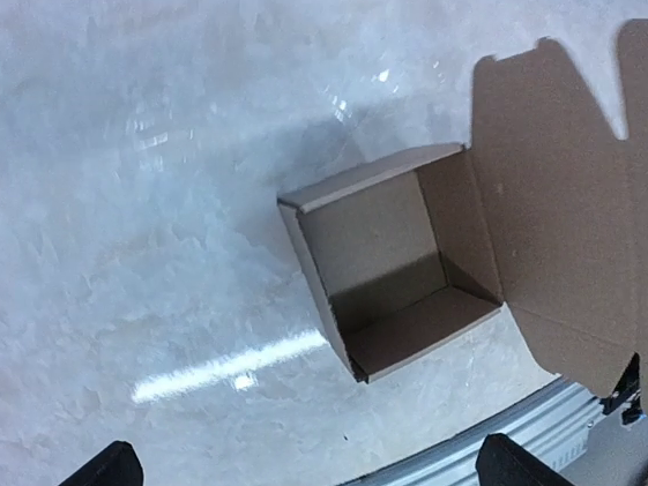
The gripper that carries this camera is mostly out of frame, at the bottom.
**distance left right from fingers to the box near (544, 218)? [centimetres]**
right: 11.9

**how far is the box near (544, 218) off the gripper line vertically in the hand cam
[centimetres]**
up: 2.9

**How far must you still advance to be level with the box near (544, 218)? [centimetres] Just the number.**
10.6

